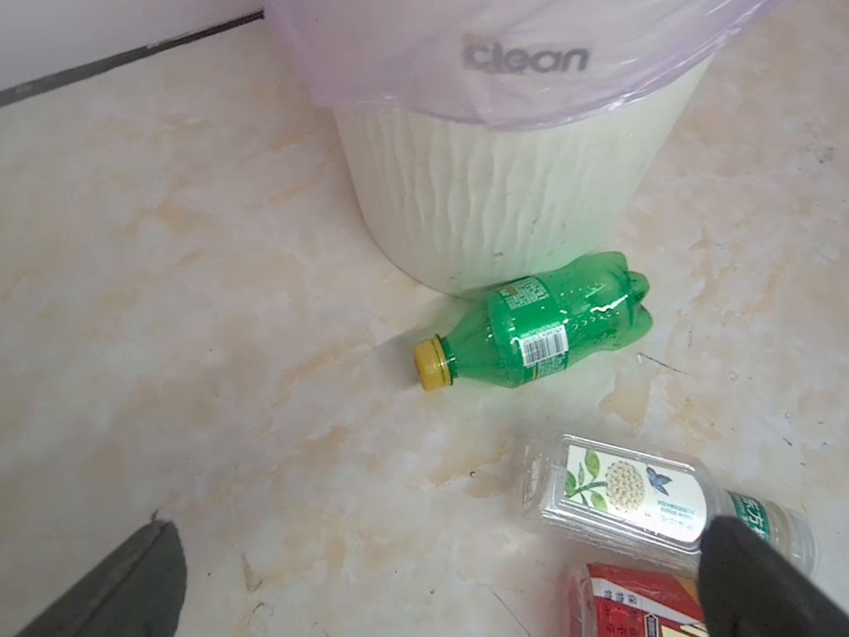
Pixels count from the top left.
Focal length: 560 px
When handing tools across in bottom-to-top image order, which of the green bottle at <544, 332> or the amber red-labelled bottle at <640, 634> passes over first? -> the amber red-labelled bottle
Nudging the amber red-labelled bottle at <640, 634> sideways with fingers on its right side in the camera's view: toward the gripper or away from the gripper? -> toward the gripper
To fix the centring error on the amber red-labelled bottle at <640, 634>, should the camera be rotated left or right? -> right
